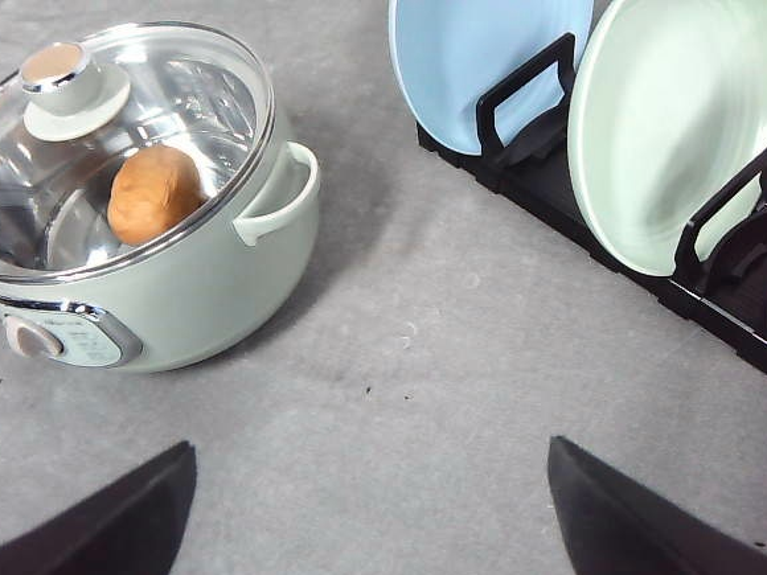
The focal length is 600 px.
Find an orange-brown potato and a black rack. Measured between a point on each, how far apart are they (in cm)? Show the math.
Orange-brown potato: at (156, 191), depth ≈ 43.0 cm
Black rack: at (726, 291), depth ≈ 41.2 cm
Gap across the image ≈ 40.4 cm
Depth gap = 43.0 - 41.2 = 1.8 cm
Distance = sqrt(gap across the image^2 + depth gap^2) = sqrt(40.4^2 + 1.8^2) = 40.4 cm
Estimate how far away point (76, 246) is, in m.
0.495
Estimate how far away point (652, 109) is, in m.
0.393
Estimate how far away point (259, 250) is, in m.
0.395
